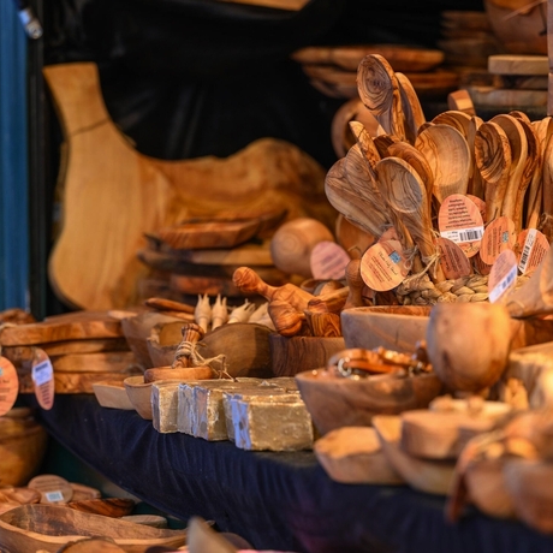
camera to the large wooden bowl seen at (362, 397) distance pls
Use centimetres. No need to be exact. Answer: Depth: 158 centimetres.
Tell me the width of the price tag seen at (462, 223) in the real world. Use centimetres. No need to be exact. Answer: Looks like 5 centimetres.
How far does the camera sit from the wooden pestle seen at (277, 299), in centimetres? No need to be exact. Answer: Approximately 202 centimetres.
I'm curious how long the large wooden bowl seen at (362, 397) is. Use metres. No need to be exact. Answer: Roughly 0.12 metres at its longest.
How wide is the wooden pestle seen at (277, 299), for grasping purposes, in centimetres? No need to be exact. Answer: Something like 4 centimetres.
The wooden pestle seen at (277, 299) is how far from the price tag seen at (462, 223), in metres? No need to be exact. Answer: Roughly 0.25 metres in a straight line.
